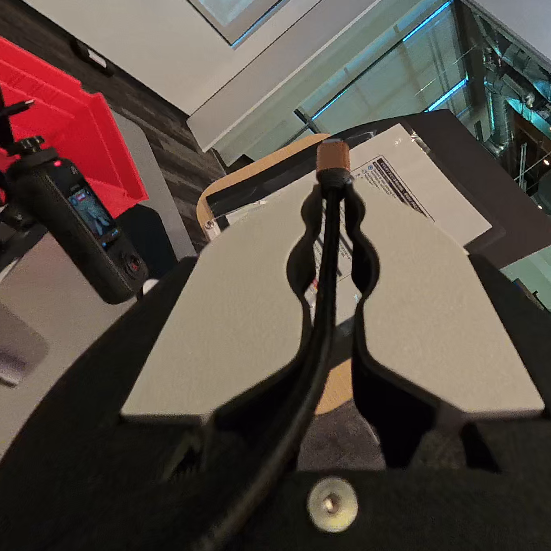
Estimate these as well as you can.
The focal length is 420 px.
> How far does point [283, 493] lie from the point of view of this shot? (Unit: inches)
2.3 in
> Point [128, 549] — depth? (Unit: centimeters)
5.5 cm
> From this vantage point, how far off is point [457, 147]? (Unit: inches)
23.8 in
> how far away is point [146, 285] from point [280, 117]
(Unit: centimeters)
347.4 cm
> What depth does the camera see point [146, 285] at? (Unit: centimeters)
60.5 cm
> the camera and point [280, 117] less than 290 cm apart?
no
